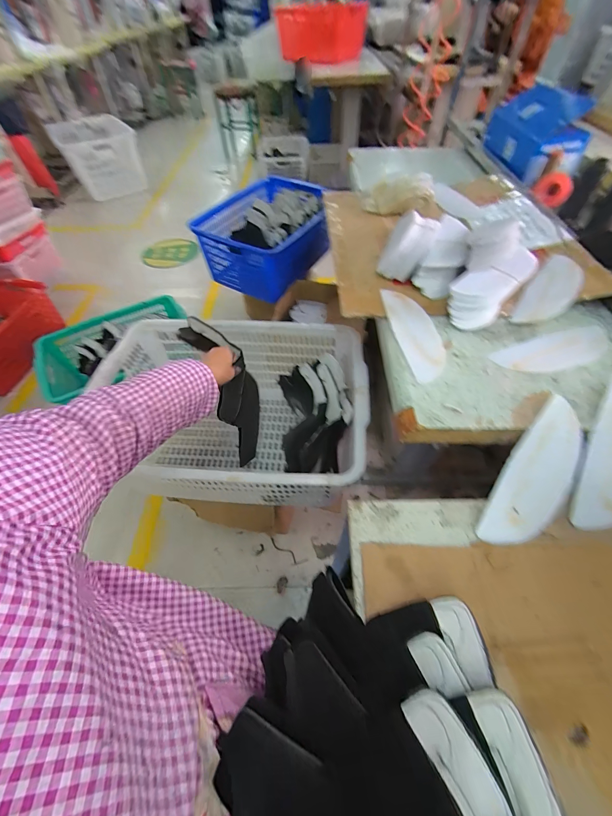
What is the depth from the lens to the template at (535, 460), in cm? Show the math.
Opposite edges: (566, 399), (493, 544)
Physical size parallel to the image plane ≈ 20.7 cm
Size in the image = √((566 - 493)² + (544 - 399)²) = 162 px
Focal length ≈ 310 px
Depth = focal length · physical size / size in the image = 310 · 20.7 / 162 = 39.6 cm
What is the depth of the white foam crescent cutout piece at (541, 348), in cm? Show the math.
Opposite edges: (493, 362), (607, 336)
Physical size parallel to the image plane ≈ 18.7 cm
Size in the image = √((607 - 493)² + (362 - 336)²) = 117 px
Depth = focal length · physical size / size in the image = 310 · 18.7 / 117 = 49.5 cm
